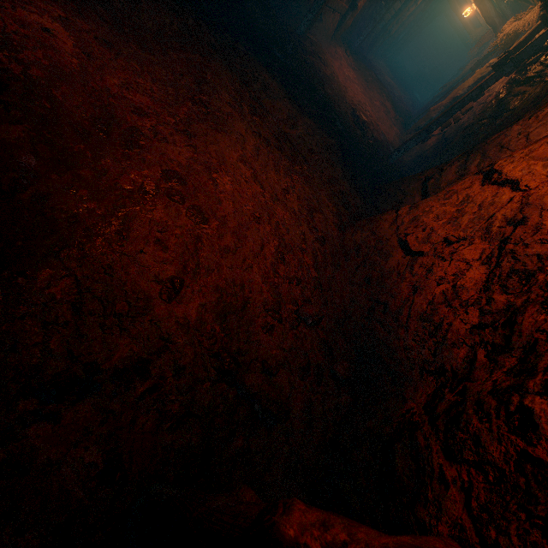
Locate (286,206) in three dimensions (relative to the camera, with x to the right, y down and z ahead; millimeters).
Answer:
(162, -875, 3566)

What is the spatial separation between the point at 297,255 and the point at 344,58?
397 inches

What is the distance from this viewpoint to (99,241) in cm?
189

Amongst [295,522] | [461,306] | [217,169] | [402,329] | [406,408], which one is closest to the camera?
[295,522]

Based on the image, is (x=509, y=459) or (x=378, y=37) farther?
(x=378, y=37)

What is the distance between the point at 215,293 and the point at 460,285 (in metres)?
2.22

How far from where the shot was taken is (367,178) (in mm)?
5758

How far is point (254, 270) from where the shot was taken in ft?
8.59

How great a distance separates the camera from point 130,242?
199cm

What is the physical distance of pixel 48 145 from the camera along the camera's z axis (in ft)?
6.51

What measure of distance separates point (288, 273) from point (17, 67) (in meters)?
2.73

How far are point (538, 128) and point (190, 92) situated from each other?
438 centimetres

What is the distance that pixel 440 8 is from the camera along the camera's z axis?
17766 millimetres

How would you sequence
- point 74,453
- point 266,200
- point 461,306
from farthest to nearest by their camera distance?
point 266,200
point 461,306
point 74,453

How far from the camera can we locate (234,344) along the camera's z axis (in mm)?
2236

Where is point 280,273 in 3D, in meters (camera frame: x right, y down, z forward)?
(0.07, 0.00, 2.90)

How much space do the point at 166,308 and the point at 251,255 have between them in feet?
3.29

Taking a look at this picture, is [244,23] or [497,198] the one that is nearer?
[497,198]

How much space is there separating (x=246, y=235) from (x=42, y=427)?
78.5 inches

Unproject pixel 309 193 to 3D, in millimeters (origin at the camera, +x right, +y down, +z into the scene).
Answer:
(525, -1196, 4051)

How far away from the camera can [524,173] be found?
277 cm

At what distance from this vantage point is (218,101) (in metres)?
3.67

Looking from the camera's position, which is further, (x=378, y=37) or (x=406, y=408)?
(x=378, y=37)
